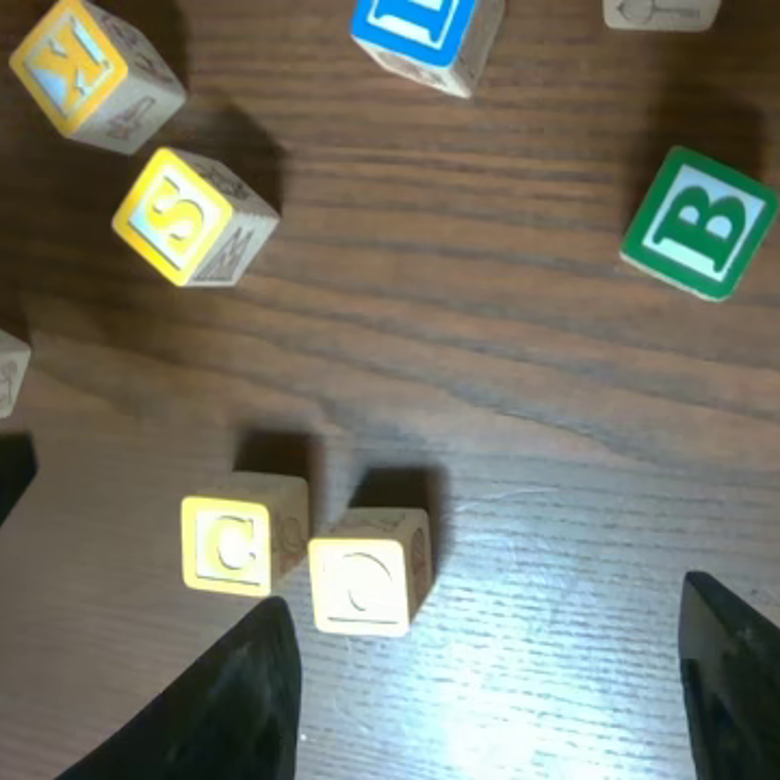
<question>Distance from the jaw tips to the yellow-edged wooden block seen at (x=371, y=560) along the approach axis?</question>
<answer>3.7 in.</answer>
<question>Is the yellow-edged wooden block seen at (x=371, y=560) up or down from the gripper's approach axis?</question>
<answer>Down.</answer>
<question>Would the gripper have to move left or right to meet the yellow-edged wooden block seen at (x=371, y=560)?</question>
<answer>Left.</answer>
